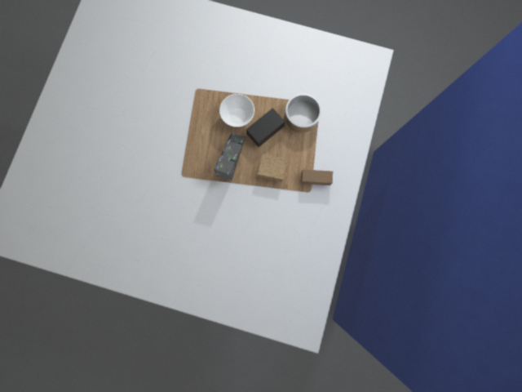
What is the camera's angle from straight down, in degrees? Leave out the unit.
9
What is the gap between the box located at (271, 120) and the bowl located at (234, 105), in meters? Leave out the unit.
0.009
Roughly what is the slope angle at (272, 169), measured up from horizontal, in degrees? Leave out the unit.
26
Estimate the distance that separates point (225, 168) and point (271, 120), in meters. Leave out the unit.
0.183
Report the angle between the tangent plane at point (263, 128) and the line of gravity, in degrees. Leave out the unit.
90
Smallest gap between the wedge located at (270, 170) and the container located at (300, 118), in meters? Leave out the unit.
0.080
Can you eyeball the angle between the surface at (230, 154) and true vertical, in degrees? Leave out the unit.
59
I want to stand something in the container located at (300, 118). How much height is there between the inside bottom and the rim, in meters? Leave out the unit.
0.039
